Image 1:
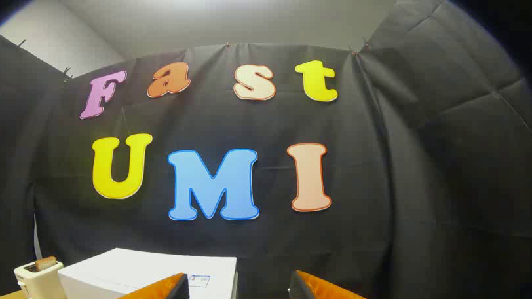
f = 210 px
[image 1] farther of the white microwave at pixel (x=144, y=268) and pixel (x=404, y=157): pixel (x=404, y=157)
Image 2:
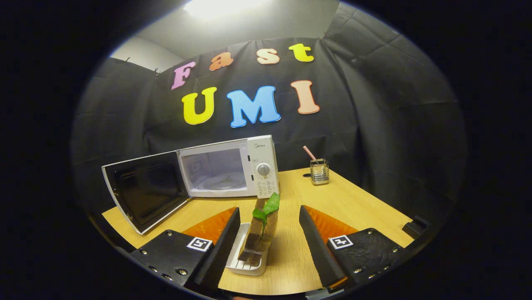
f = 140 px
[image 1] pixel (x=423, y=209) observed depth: 54.5 cm
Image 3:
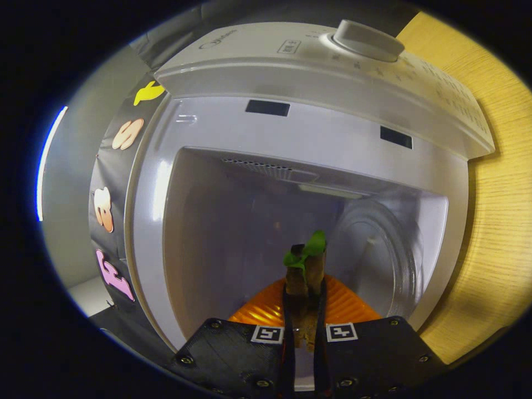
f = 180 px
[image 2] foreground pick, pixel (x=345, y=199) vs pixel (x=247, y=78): pixel (x=345, y=199)
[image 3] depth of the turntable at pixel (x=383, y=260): 12.9 cm
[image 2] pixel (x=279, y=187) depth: 57.8 cm
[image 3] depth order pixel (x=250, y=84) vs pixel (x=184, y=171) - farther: pixel (x=184, y=171)
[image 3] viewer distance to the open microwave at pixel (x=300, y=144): 8.7 cm
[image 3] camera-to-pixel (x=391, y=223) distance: 12.8 cm
